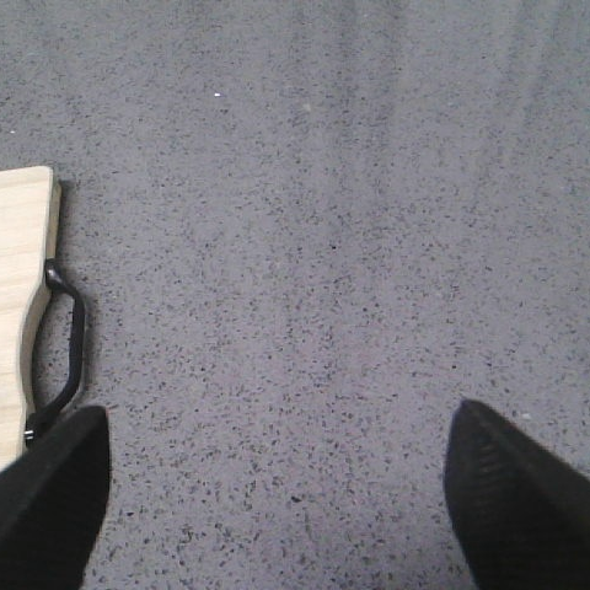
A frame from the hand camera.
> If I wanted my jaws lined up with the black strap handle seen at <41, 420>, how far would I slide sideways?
For the black strap handle seen at <41, 420>: 4.4 inches to the left.
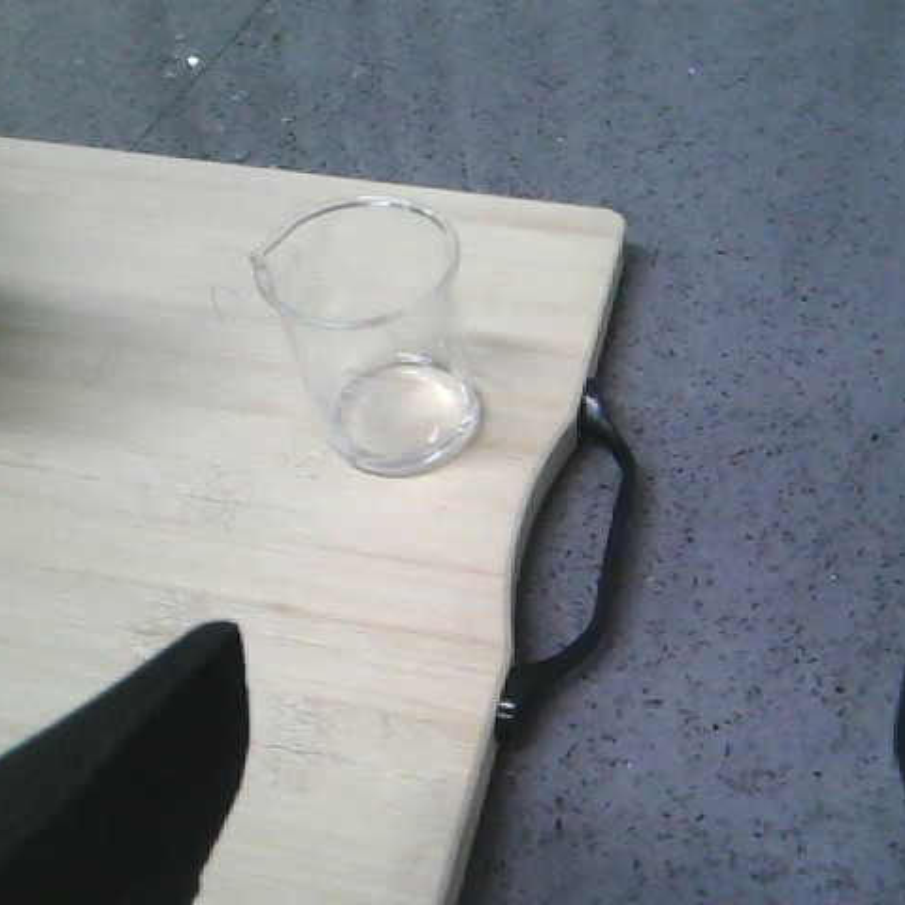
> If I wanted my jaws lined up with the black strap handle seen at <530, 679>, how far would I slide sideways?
For the black strap handle seen at <530, 679>: 0.5 inches to the left.
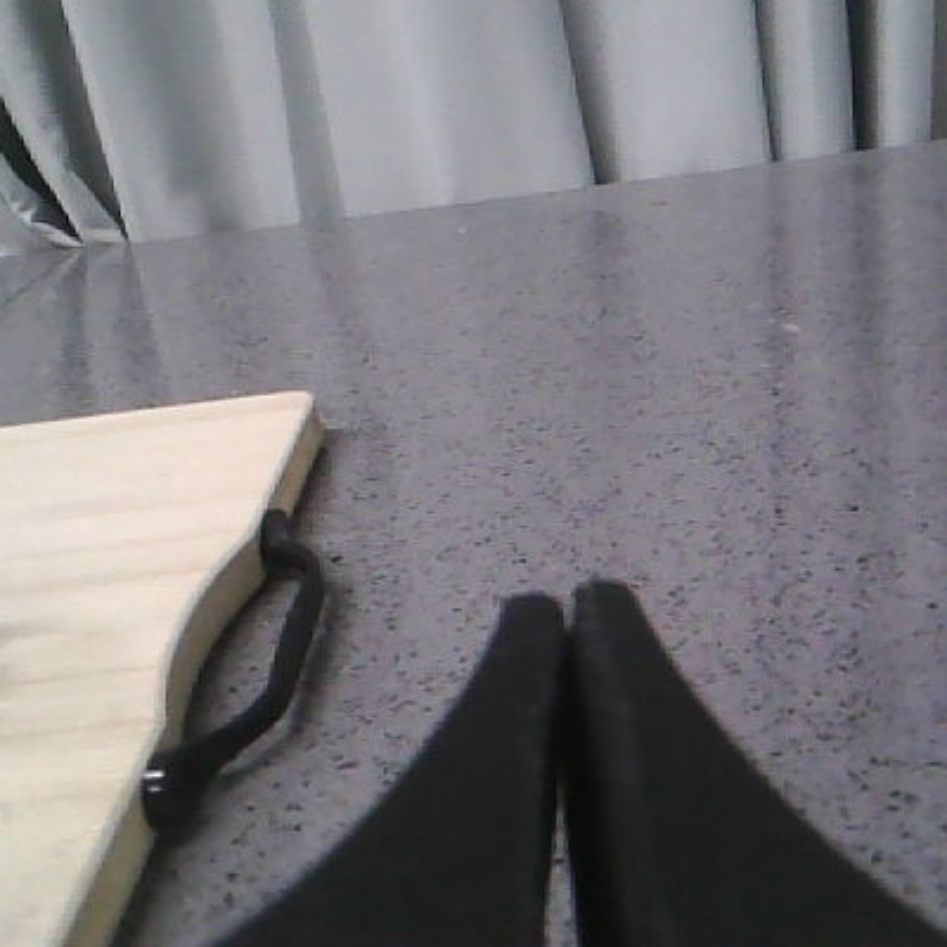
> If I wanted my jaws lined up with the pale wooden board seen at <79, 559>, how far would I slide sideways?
For the pale wooden board seen at <79, 559>: 5.2 inches to the left.
